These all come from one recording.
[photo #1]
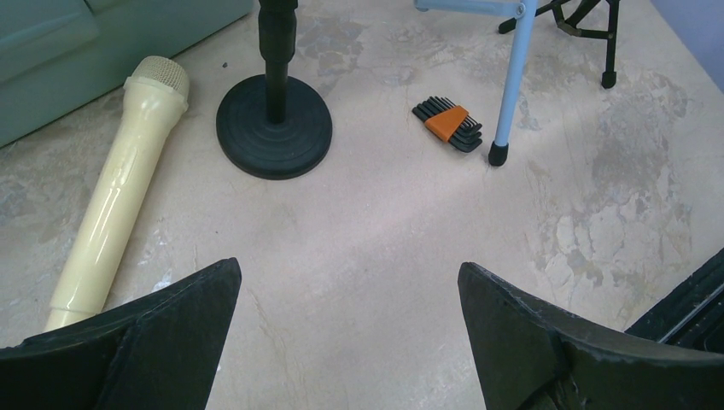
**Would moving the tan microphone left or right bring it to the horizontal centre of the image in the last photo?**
Right.

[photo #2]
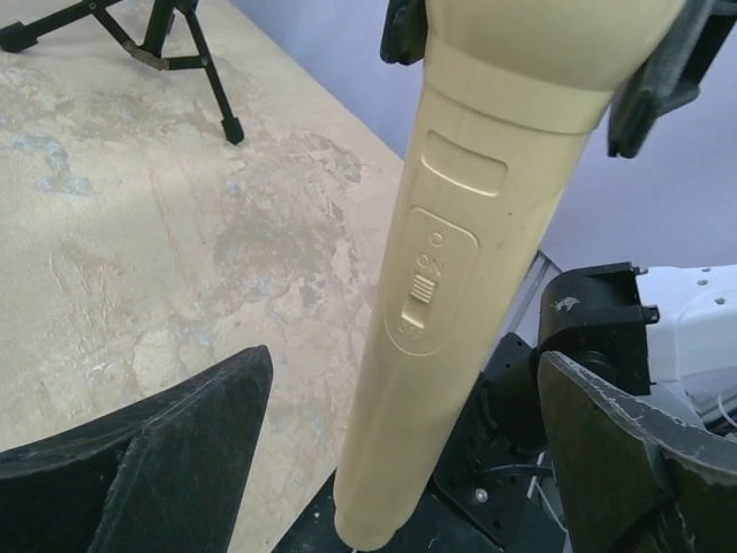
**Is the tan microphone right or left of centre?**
Right.

